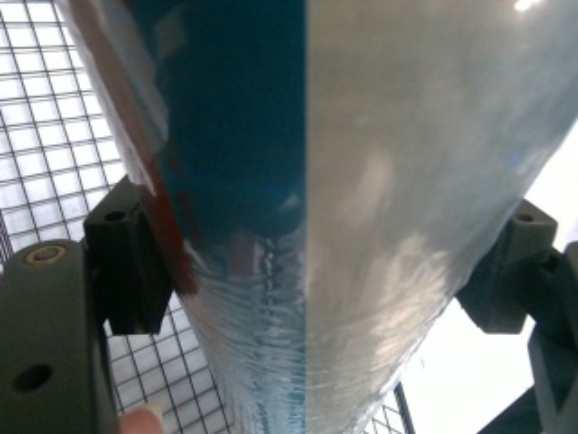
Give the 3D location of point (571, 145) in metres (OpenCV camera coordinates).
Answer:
(0.331, -0.084, 0.461)

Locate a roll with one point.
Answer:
(333, 207)

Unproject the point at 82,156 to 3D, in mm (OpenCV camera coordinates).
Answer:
(-108, -31, 201)

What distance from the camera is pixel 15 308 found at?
6.2 centimetres

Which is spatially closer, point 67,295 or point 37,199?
point 67,295

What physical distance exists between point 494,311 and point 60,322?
0.085m

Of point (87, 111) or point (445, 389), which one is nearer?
point (87, 111)

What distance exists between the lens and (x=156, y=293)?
0.087 metres

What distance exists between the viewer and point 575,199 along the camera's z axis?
45.5 cm

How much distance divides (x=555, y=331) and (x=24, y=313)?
0.094 m

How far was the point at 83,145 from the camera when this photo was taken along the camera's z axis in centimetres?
20.2

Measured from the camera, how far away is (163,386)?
0.209 m

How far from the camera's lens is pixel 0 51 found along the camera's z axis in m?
0.189

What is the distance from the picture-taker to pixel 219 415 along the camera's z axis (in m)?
0.224

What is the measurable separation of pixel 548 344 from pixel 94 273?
0.090 meters

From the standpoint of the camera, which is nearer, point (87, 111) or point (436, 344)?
point (87, 111)

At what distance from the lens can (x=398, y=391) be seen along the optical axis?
300 mm
